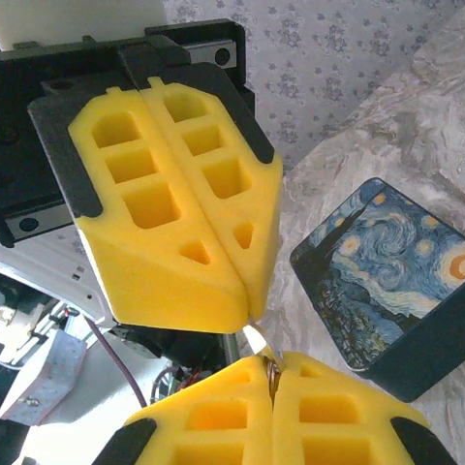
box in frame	true
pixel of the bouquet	not in the image
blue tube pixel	no blue tube in view
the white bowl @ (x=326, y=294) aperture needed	not found
